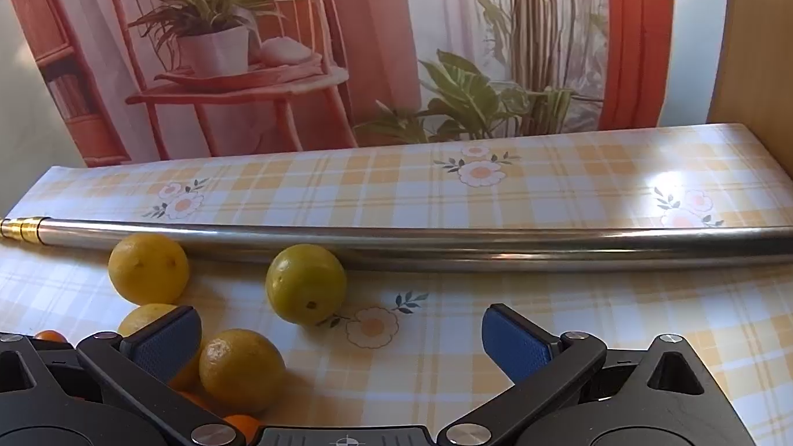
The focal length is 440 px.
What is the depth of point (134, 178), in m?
0.462
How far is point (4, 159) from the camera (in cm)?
101.7
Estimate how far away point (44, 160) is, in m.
1.102
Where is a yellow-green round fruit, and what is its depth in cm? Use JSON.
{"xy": [305, 281], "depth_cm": 24.0}
